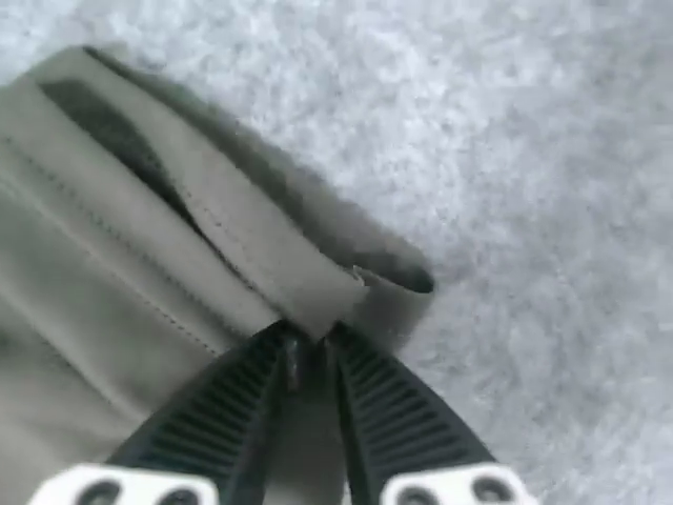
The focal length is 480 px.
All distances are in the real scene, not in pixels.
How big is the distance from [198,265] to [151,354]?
0.090 feet

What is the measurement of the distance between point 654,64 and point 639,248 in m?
0.05

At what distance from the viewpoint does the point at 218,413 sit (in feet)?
0.30

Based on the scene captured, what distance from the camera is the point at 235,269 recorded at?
0.410 ft

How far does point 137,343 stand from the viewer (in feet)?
0.41

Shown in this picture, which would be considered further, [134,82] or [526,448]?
[526,448]

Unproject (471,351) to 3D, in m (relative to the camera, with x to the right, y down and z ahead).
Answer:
(0.041, 0.031, 0.141)

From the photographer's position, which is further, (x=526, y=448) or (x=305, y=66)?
(x=526, y=448)

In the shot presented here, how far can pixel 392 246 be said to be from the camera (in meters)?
0.13

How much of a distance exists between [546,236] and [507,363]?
4.0cm

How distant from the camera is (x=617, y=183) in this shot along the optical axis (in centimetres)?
13.0

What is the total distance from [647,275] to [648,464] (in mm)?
69

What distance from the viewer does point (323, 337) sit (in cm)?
12.7

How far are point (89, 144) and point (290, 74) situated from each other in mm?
49

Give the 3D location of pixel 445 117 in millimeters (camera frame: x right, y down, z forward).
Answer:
(29, -33, 121)

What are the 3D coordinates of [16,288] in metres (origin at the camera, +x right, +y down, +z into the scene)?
(-0.077, 0.010, 0.118)

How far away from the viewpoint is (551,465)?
0.16 meters

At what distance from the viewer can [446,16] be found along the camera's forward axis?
0.11m

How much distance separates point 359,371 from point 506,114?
0.07 meters

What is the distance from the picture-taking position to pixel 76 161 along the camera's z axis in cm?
11.2
